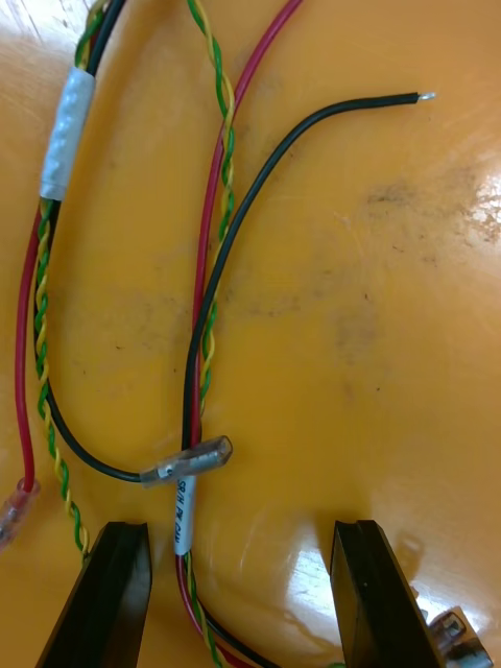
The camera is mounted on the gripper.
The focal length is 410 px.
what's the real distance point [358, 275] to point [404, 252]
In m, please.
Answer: My estimate is 0.010 meters.
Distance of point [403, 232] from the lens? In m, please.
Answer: The camera is 0.084 meters from point [403, 232].
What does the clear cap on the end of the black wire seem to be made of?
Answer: Clear plastic
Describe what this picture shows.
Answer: Red, black and twisted green-and-yellow wires, some with pale sleeves or clear end caps, lie on a shiny orange-yellow surface in front of two dark gripper fingers.
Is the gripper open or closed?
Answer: Open
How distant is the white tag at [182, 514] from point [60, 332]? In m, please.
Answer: Roughly 0.050 meters.
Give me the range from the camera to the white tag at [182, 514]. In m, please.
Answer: Close to 0.095 meters.
